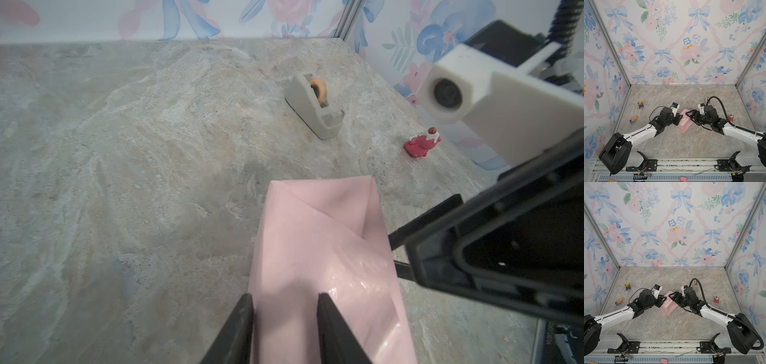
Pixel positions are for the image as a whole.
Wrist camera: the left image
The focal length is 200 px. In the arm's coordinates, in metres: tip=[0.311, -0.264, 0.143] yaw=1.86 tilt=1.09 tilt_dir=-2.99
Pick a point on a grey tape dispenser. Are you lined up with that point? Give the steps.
Grey tape dispenser: at (312, 103)
Where the gripper would land, going straight down: (284, 304)
Offset right in the image: about 0.076 m
Offset up in the image: about 0.303 m
Image right, in the arm's axes = (cos(yaw), sin(yaw)) = (cos(1.86), sin(1.86)) = (-0.285, 0.958)
Image up, in the arm's axes = (-sin(yaw), cos(yaw)) = (-0.958, -0.285)
Move = offset right * image right + offset up * image up = 0.076 * (-0.285, 0.958) + 0.303 * (-0.958, -0.285) = (-0.312, -0.014) m
Goal = tip + move = (0.311, -0.264) + (-0.312, -0.014) = (-0.001, -0.278) m
Length of the move = sqrt((-0.312)^2 + (-0.014)^2) = 0.312 m
Lined up (within 0.02 m)? 0.312 >= 0.02, so no
